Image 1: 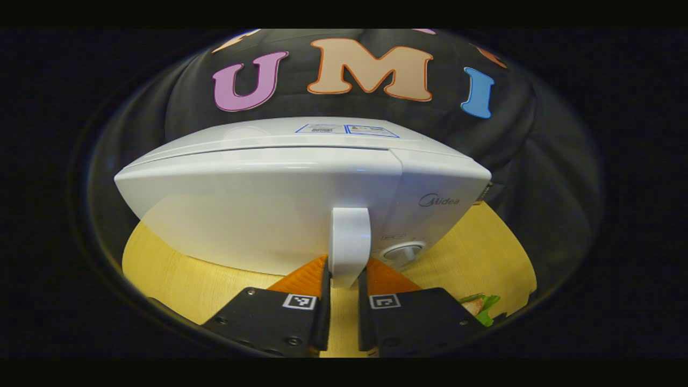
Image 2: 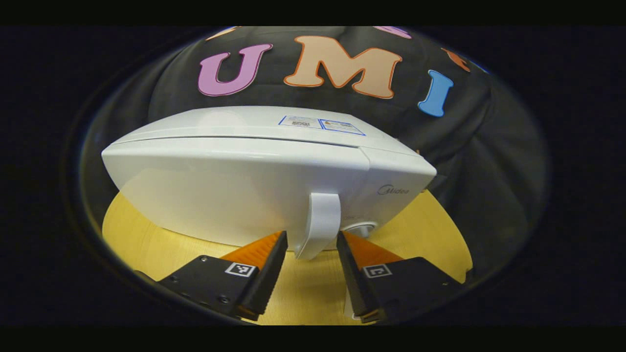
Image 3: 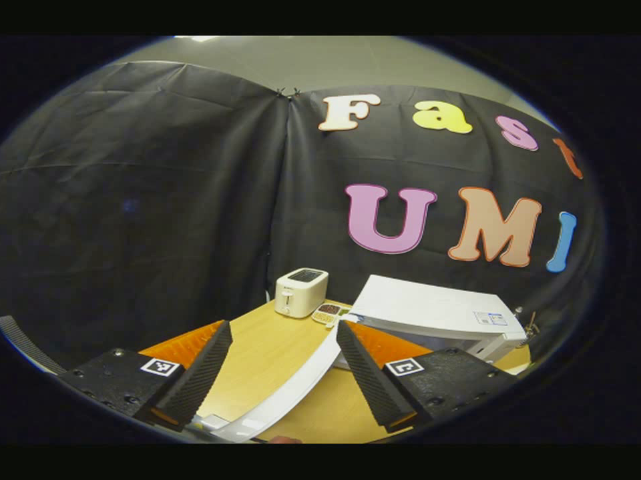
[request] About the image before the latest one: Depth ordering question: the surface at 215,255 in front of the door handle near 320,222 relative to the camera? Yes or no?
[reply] no
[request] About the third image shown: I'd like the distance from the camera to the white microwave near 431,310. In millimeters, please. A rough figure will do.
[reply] 374 millimetres
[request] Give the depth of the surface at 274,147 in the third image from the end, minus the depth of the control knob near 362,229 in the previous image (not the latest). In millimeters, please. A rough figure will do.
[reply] -74 millimetres
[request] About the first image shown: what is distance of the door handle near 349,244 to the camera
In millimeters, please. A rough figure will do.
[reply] 100 millimetres
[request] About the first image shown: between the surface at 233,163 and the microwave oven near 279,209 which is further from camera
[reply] the microwave oven near 279,209
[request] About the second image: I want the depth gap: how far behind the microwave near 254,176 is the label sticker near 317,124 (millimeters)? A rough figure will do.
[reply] 68 millimetres
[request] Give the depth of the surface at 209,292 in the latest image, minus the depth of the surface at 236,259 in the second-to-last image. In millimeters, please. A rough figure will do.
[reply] 601 millimetres
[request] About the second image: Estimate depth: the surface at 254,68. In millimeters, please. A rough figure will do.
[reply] 367 millimetres
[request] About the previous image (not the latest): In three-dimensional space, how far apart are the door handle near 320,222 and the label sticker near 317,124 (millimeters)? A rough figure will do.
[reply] 128 millimetres
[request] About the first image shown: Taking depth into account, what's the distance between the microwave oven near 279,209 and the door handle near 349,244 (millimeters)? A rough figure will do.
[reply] 55 millimetres
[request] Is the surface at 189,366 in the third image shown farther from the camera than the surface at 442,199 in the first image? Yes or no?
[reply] no
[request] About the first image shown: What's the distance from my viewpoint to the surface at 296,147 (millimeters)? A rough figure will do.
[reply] 113 millimetres
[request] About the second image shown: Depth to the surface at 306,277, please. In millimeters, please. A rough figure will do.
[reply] 218 millimetres
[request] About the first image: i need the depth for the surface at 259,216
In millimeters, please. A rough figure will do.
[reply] 120 millimetres
